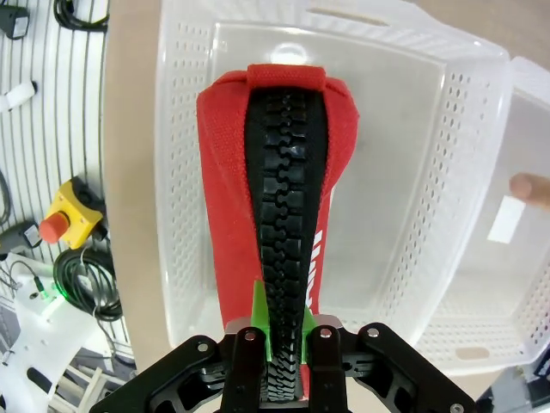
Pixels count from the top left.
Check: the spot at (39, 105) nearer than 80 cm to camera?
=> yes
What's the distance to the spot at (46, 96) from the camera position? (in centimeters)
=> 36.5
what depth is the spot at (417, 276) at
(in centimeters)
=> 24.3
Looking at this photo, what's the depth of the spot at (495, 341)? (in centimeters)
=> 28.6
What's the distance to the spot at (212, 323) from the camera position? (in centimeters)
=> 29.2
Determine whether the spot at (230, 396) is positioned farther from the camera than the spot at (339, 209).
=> no
